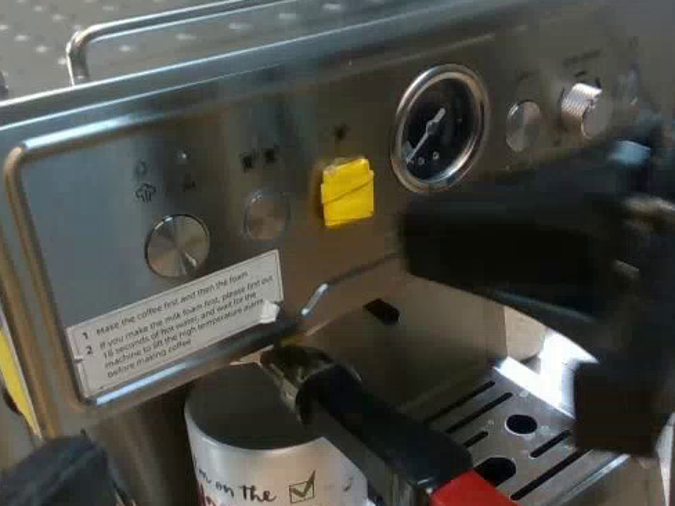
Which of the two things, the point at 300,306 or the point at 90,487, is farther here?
the point at 300,306

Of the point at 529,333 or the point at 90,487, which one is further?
the point at 529,333

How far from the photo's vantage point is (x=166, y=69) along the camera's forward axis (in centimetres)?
22.7

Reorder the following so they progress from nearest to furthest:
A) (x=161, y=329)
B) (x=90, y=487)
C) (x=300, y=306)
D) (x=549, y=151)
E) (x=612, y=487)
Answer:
(x=90, y=487)
(x=161, y=329)
(x=300, y=306)
(x=549, y=151)
(x=612, y=487)

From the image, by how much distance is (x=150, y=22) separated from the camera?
0.760ft

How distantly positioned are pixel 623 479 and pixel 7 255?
1.176 ft

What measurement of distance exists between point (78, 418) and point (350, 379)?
3.98 inches

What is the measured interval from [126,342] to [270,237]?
0.054 meters

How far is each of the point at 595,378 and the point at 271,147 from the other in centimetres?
12.3

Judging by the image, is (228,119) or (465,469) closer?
(228,119)

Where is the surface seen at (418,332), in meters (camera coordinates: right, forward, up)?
(0.048, 0.497, -0.048)

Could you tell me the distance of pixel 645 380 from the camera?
0.550 feet

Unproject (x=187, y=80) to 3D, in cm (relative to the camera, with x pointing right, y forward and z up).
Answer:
(-4.0, 23.0, 4.6)

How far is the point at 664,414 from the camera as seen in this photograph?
0.167 metres

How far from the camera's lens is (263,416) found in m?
0.366

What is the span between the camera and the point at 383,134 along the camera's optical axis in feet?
0.917

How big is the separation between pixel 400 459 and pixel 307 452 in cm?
8.8

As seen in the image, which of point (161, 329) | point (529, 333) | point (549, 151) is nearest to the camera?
point (161, 329)

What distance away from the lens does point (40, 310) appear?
22.9 cm

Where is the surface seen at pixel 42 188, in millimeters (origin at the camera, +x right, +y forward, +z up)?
(-74, 217, 16)

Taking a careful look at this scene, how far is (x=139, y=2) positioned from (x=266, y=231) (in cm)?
10.0

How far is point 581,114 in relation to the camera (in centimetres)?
32.6

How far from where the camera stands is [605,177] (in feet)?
0.703
